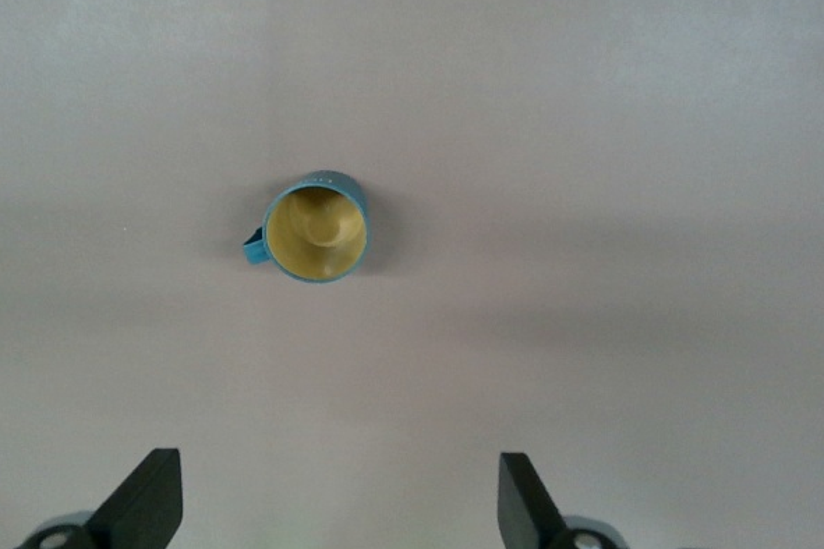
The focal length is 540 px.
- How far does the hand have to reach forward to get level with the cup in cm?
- 36.6 centimeters along the approach axis.
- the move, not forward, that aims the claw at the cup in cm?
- Move 5.0 centimeters to the left and 5.0 centimeters up to align with the cup.
